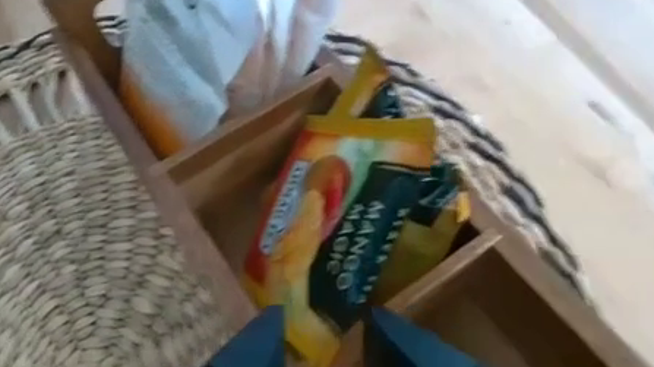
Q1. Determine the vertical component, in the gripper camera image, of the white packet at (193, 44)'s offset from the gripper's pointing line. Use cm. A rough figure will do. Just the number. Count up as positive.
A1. +6

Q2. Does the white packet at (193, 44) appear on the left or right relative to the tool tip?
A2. left

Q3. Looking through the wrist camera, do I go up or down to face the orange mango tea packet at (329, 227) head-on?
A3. up

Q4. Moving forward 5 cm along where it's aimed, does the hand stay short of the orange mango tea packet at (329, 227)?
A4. no

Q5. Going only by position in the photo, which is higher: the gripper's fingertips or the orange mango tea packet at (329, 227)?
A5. the orange mango tea packet at (329, 227)

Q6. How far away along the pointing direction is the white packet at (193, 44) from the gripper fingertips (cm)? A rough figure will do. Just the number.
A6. 7

